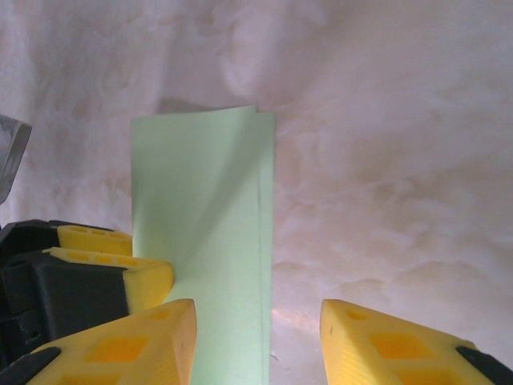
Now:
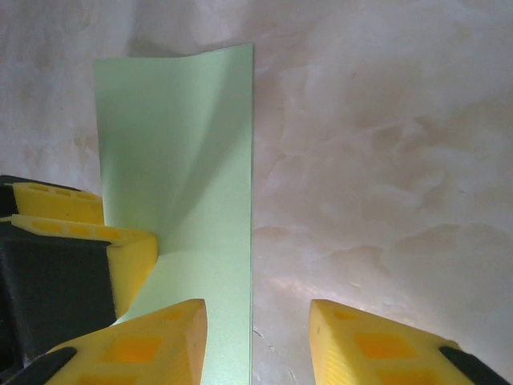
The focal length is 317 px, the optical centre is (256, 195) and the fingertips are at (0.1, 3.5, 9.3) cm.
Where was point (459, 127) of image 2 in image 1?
[440, 186]
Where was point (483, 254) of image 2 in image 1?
[464, 286]
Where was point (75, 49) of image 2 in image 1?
[112, 105]
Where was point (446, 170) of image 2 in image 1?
[432, 218]
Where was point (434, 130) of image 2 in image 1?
[421, 187]
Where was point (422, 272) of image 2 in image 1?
[417, 300]
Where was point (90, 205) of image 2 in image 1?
[121, 243]
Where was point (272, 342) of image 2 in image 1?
[288, 366]
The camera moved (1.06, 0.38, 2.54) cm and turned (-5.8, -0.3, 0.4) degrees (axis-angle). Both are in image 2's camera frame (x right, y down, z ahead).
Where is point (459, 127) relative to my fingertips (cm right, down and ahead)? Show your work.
Same point in image 1: (440, 186)
Lens distortion: small
With the camera's turn undone = (440, 186) rotated by (5.8, 0.3, -0.4) degrees = (444, 152)
Parallax in y = 152 - 127 = 25 px
Pixels from centre = 152 - 195 = -43 px
Depth = (focal length × move down - pixels from centre × move ahead) / parallax = (317 × 0.38 - (-43) × 2.54) / 25 = (120.46 - (-109.22)) / 25 = 229.68 / 25 = 9.2 cm
Right of the camera = (x - centre x) × depth / focal length = (459 - 256) × 9.2 / 317 = 5.9 cm
Down from the camera = (y - centre y) × depth / focal length = (127 - 195) × 9.2 / 317 = -2.0 cm
From the fingertips = (right, down, depth) - fingertips = (5.9, -2.0, 9.2) - (0.1, 3.5, 9.3) = (5.8, -5.5, -0.1) cm
Is that point where the fingertips would close? no
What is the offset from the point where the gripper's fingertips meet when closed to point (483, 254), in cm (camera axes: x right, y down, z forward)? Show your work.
Same point in image 1: (464, 286)
Lens distortion: small
With the camera's turn undone = (464, 286) rotated by (5.8, 0.3, -0.4) degrees = (462, 251)
Parallax in x = 462 - 483 = -21 px
Pixels from centre = 462 - 256 = 206 px
Depth = (focal length × move right - pixels from centre × move ahead) / parallax = (317 × 1.06 - 206 × 2.54) / (-21) = (336.02 - 523.24) / (-21) = -187.22 / (-21) = 8.9 cm
Right of the camera = (x - centre x) × depth / focal length = (483 - 256) × 8.9 / 317 = 6.4 cm
Down from the camera = (y - centre y) × depth / focal length = (254 - 195) × 8.9 / 317 = 1.7 cm
From the fingertips = (right, down, depth) - fingertips = (6.4, 1.7, 8.9) - (0.1, 3.5, 9.3) = (6.3, -1.8, -0.4) cm
Is that point where the fingertips would close? no
